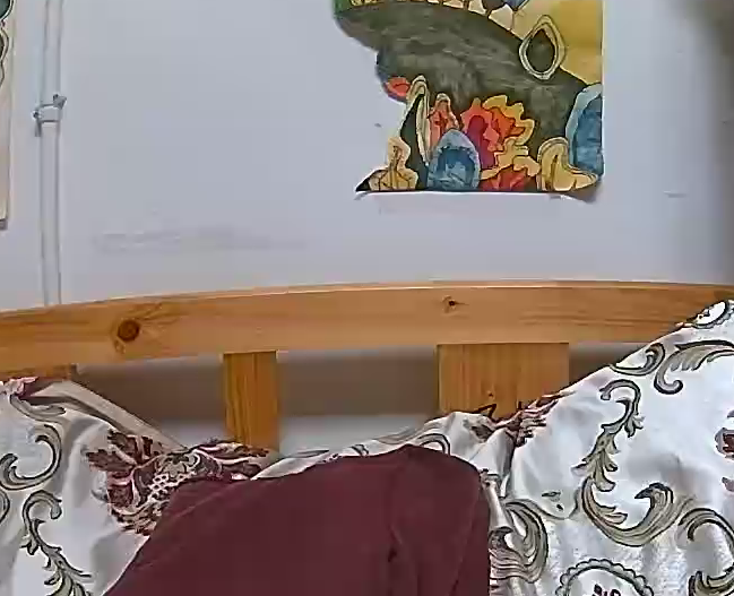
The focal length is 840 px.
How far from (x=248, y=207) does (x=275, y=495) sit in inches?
14.33

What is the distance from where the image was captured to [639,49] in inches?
31.96

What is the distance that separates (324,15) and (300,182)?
17.3cm

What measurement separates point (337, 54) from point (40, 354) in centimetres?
39.7

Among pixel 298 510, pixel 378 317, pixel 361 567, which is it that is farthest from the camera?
pixel 378 317

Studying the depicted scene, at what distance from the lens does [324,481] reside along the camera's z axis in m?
0.53

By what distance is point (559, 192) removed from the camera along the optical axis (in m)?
0.82

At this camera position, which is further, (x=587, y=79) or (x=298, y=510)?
(x=587, y=79)

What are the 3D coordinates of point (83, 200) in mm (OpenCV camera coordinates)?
(-280, -107, 805)

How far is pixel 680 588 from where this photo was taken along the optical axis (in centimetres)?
45.5

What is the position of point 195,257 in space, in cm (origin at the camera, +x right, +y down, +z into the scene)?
(-16.6, -4.4, 80.8)

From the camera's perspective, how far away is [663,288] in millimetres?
749

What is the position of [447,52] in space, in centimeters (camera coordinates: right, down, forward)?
(7.4, -24.6, 80.9)

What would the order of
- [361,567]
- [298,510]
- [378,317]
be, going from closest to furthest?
[361,567] < [298,510] < [378,317]

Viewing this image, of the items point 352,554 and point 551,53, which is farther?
point 551,53

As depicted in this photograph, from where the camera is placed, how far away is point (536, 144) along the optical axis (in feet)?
2.67

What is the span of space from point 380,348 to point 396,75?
271 mm

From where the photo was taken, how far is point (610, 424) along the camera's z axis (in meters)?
0.61

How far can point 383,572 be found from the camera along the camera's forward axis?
1.393 feet

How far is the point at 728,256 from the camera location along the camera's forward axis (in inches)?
32.20

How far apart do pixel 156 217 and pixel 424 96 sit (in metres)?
0.28

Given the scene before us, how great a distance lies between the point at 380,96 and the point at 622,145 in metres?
0.24

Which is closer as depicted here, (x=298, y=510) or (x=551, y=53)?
(x=298, y=510)
